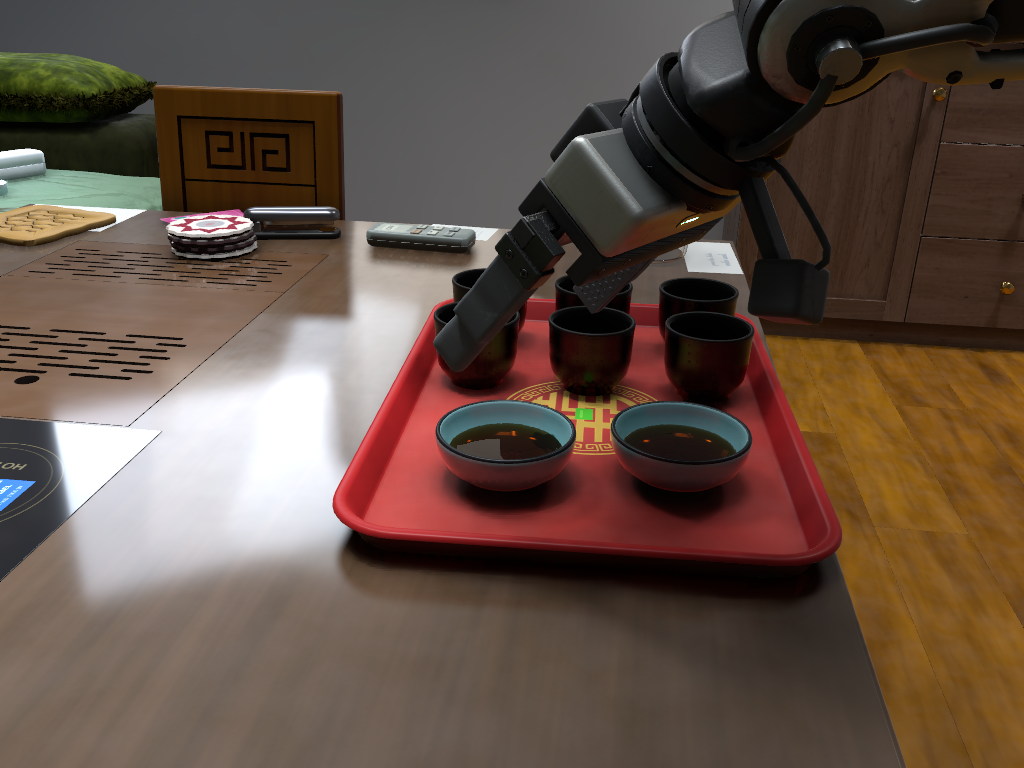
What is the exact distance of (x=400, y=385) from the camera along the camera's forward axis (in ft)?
2.102

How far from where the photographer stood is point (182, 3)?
2835 millimetres

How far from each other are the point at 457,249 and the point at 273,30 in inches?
84.30

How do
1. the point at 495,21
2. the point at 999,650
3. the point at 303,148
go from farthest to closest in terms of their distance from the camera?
the point at 495,21 > the point at 999,650 > the point at 303,148

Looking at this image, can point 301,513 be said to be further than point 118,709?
Yes

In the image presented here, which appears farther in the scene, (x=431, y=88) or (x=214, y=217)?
(x=431, y=88)

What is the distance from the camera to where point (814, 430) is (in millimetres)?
2040

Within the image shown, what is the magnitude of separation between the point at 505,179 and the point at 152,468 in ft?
8.055

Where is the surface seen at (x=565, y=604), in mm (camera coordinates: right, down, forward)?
(26, 107, 452)

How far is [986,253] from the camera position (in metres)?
2.395

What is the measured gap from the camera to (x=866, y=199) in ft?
7.842

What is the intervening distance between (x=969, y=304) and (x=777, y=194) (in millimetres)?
588

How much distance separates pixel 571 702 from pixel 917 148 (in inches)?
89.74

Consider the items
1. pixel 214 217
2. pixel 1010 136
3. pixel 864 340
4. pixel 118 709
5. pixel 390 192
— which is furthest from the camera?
pixel 390 192

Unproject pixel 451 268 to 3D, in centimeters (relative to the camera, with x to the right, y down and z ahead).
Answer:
(-6.3, -12.0, 96.9)

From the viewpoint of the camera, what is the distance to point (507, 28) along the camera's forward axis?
274.0 centimetres

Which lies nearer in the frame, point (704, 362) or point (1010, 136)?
point (704, 362)

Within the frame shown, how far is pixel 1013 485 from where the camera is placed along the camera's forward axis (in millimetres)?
1832

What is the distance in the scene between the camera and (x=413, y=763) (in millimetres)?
359

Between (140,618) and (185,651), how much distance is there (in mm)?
36

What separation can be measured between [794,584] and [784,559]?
0.023 metres

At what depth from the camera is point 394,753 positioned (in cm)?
36.3

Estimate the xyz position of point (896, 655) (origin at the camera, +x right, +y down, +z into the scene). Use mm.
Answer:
(559, 395, 1359)
